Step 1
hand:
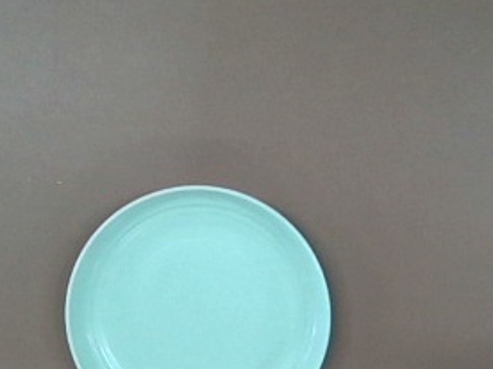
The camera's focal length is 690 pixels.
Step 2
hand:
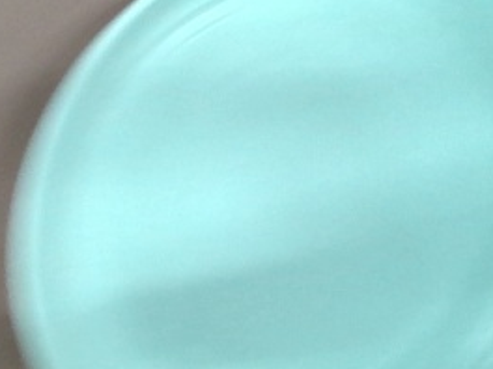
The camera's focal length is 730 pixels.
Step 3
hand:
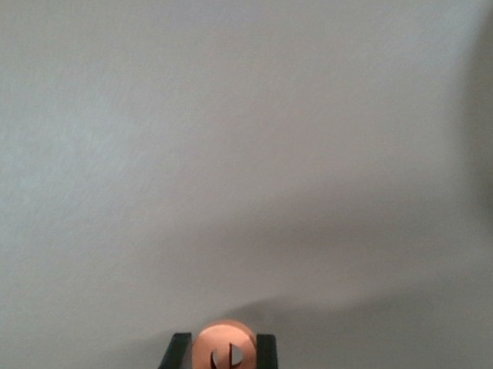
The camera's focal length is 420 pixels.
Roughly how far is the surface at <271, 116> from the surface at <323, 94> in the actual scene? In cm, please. 2.8cm.
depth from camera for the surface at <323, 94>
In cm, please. 20.9cm.
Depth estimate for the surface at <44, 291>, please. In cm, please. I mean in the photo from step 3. 20.5cm.
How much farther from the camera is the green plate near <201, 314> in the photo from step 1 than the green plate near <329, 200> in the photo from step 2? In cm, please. 28.0cm.
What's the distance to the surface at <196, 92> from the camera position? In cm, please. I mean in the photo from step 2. 22.7cm.
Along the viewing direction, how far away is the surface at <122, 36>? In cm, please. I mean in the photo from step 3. 20.6cm.
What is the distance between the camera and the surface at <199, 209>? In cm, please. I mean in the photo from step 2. 23.6cm.
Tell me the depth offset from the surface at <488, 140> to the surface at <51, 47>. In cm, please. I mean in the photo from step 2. -4.1cm.
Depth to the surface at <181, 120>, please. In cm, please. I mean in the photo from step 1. 53.4cm.
